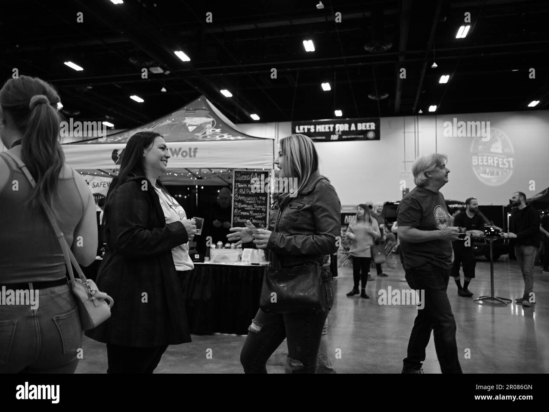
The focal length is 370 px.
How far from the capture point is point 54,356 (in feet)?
3.66

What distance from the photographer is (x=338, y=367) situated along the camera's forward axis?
11.0 ft

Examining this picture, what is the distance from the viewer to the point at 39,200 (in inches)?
44.2

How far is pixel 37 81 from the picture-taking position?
123cm

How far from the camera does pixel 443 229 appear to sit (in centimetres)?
265

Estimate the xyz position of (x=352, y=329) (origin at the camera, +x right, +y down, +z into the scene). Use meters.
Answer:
(0.98, 1.55, 4.66)

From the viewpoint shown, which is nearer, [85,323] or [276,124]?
[85,323]

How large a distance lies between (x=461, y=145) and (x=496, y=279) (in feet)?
25.8

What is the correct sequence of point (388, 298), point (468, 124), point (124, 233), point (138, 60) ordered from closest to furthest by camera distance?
point (124, 233) → point (388, 298) → point (138, 60) → point (468, 124)

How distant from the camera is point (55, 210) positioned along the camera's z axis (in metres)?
1.18

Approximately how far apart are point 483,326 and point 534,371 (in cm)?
158

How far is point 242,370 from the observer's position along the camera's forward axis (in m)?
3.26

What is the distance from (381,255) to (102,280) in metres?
7.83

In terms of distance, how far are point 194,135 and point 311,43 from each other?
5529 millimetres

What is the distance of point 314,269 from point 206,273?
2.63 meters

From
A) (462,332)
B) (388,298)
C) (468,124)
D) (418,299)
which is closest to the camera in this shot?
(418,299)

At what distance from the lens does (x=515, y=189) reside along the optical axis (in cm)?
1426

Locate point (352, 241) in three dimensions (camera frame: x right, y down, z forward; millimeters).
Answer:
(1408, 653, 6751)

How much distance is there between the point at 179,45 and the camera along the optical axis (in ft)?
31.3

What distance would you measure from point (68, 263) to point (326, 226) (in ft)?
3.64

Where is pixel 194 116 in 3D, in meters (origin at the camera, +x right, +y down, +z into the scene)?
(-1.12, -1.26, 5.21)

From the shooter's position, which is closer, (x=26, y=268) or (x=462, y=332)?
(x=26, y=268)

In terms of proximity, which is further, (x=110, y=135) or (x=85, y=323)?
(x=110, y=135)
